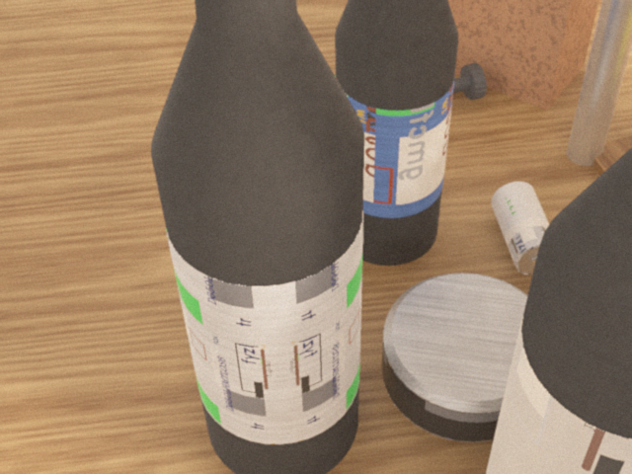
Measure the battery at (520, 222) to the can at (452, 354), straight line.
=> Roughly 10.8 cm.
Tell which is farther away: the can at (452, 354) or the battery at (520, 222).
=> The battery.
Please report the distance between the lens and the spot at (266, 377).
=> Roughly 37.6 cm.
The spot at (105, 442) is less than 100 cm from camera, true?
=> Yes.
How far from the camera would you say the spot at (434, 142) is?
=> Roughly 47.5 cm.
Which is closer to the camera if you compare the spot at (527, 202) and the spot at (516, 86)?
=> The spot at (527, 202).
